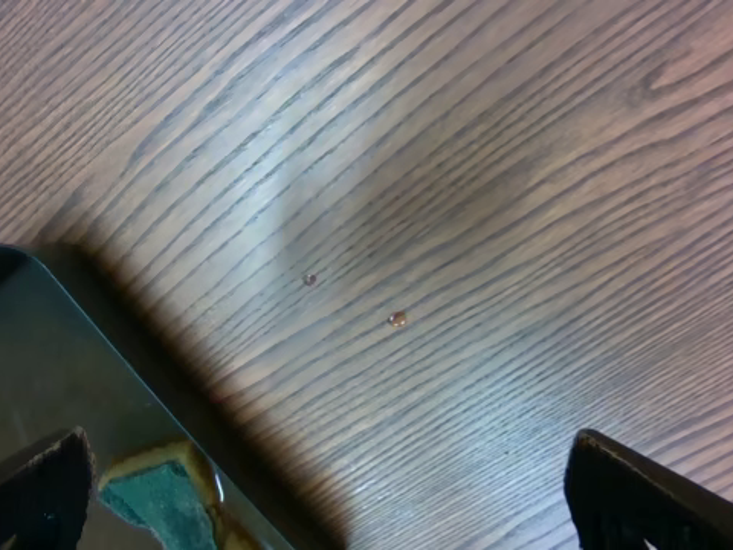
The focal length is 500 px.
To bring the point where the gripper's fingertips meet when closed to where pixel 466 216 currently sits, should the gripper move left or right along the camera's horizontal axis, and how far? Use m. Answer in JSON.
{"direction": "right", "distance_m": 0.055}

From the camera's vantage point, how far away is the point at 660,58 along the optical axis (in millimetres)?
225

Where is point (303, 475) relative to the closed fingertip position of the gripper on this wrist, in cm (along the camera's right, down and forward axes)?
(-2.8, 7.8, 18.2)

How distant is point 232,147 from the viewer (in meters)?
0.230

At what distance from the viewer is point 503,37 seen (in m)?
0.221

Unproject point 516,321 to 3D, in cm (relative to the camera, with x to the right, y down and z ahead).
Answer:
(7.5, 2.3, 25.4)

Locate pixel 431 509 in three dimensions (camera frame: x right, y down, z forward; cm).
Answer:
(3.6, 13.2, 28.3)

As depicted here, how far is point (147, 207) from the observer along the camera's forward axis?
236 mm

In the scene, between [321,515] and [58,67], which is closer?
[58,67]

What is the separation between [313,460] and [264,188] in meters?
0.151

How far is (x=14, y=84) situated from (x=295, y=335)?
0.594ft

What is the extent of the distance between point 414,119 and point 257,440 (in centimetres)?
18.7

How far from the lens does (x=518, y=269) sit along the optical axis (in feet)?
0.813

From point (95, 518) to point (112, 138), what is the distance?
218 mm

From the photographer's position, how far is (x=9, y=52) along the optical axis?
0.216 m

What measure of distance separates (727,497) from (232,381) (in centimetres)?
27.3

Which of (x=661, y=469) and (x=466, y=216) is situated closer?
(x=661, y=469)

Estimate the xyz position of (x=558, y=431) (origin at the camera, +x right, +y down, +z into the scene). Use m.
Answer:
(0.101, 0.083, 0.271)

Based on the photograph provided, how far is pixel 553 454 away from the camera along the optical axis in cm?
27.4

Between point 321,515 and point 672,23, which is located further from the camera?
point 321,515

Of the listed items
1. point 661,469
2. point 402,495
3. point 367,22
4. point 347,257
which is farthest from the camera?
point 402,495

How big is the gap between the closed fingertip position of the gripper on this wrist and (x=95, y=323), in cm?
15.8

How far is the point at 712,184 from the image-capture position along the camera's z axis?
0.239m

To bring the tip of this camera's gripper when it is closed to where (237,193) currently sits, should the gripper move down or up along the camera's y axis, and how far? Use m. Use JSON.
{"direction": "up", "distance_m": 0.074}

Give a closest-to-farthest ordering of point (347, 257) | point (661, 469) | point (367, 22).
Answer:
point (661, 469)
point (367, 22)
point (347, 257)

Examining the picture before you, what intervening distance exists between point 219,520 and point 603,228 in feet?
0.799

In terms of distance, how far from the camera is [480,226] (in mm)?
242
